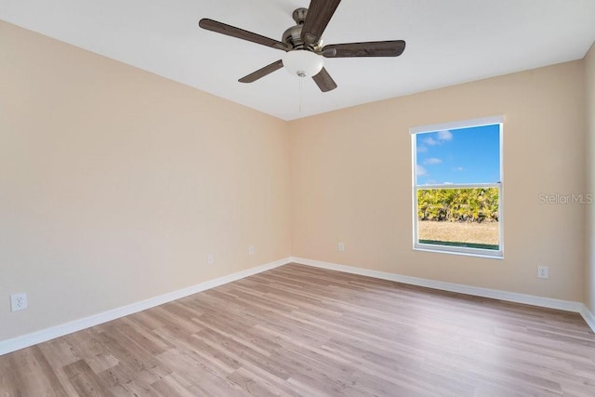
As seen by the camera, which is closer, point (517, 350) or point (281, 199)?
point (517, 350)

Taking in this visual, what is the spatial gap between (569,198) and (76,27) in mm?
4660

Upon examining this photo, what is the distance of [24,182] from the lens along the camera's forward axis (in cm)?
214

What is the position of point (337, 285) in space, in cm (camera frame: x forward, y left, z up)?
(351, -51, -114)

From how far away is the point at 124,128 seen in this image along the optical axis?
270cm

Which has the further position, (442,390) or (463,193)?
(463,193)

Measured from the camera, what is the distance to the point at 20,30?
2.11 m

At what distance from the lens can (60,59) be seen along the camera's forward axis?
2309 millimetres

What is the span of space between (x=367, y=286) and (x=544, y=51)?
2986 millimetres

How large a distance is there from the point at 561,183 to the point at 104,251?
452cm

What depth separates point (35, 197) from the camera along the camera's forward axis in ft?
7.18

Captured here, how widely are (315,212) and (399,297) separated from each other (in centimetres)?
187

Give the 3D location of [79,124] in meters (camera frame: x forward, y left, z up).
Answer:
(2.41, 1.95, 0.67)

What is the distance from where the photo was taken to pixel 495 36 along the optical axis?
2.22m

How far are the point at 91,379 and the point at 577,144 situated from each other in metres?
4.49

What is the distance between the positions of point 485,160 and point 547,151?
1.72ft

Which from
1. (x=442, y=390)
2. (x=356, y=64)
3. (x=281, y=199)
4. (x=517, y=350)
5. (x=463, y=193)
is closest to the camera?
(x=442, y=390)

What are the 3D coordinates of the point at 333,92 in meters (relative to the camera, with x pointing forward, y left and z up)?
(3.42, -0.45, 1.34)

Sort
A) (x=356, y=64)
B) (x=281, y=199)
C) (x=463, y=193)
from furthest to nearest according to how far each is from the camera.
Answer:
(x=281, y=199)
(x=463, y=193)
(x=356, y=64)

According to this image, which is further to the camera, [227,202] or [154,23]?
[227,202]

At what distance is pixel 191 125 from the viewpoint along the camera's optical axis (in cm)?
329

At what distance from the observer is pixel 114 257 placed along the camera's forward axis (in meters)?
2.63

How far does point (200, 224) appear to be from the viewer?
3400 millimetres
